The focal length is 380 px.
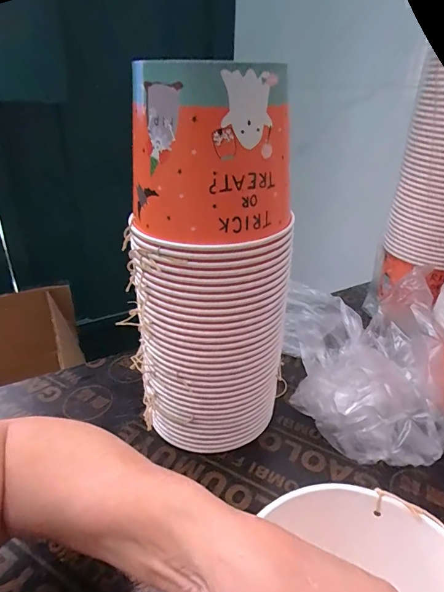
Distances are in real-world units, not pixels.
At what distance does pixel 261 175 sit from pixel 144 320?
0.615 ft

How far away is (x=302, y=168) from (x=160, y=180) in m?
0.846

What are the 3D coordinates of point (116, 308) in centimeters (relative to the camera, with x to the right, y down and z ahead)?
(-37.9, 4.5, 135.4)

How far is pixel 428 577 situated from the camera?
0.227 meters

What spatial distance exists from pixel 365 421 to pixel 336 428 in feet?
0.106

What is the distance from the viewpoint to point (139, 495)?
8.30 inches

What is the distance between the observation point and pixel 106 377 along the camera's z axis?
1.816 ft

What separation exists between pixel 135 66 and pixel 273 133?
0.395 ft

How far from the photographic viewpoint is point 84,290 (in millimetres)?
1177

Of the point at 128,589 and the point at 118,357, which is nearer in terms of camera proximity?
the point at 128,589

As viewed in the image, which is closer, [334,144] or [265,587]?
[265,587]

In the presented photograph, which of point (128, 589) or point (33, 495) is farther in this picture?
point (128, 589)

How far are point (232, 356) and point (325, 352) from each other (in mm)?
202

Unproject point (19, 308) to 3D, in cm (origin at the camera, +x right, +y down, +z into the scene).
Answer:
(-58.2, 3.4, 108.3)

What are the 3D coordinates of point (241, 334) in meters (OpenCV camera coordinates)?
(0.023, 0.045, 0.438)

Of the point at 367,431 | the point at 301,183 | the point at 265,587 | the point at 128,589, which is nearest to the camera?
the point at 265,587

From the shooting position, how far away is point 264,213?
1.075 ft

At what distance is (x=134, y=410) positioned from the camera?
1.636ft

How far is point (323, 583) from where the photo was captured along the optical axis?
15.4cm

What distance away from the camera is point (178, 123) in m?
0.285

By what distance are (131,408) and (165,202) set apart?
305 mm

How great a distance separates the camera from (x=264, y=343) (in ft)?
1.473

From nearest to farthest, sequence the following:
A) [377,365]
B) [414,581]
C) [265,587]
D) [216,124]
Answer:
[265,587] → [414,581] → [216,124] → [377,365]
